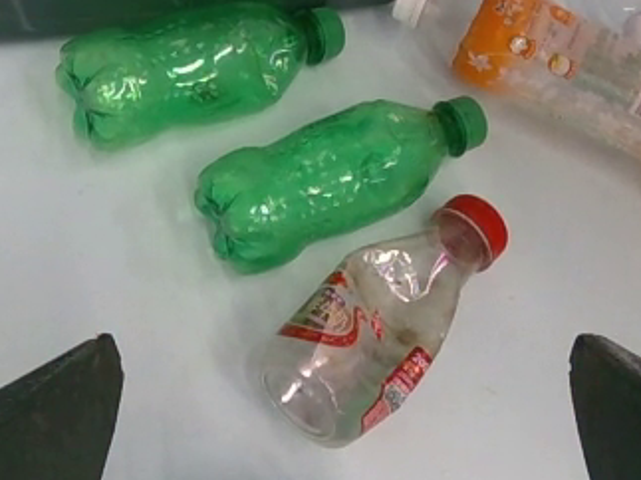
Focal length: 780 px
Q: If you scatter-plot the objects' pixel coordinates on matplotlib's default y-up axes without inverting them, which of the red cap @ (471, 209) or the orange tea bottle @ (514, 44) is plotted lower?
Options: the orange tea bottle | the red cap
A: the orange tea bottle
Q: If the gripper needs to reach the red cap @ (471, 209), does it go left or right from the camera's viewpoint?
Options: left | right
A: right
